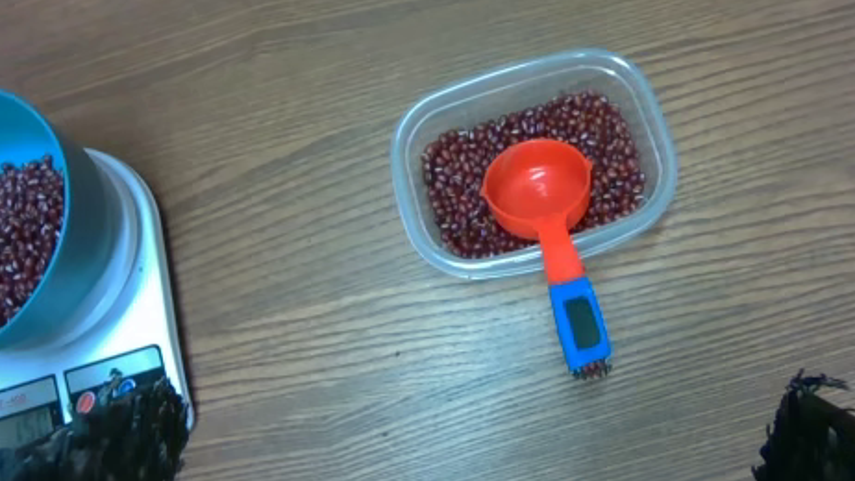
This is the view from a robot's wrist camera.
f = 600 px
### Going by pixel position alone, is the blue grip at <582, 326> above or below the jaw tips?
above

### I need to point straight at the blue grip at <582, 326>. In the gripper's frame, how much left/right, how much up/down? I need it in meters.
right by 0.05 m, then down by 0.11 m

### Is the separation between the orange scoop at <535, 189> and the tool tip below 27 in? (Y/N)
Y

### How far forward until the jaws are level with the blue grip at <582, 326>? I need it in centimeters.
approximately 17 cm

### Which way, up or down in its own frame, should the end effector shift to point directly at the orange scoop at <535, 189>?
down

